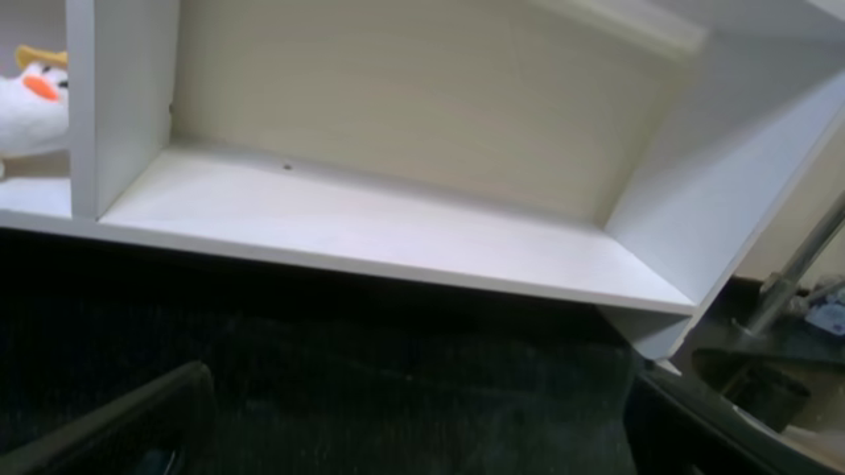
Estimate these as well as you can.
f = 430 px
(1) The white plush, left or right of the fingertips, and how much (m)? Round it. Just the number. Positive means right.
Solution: -0.24
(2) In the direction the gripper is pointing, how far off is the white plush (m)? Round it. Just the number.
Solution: 0.19
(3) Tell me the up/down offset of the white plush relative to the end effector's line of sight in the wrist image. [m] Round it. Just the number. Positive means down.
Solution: -0.02
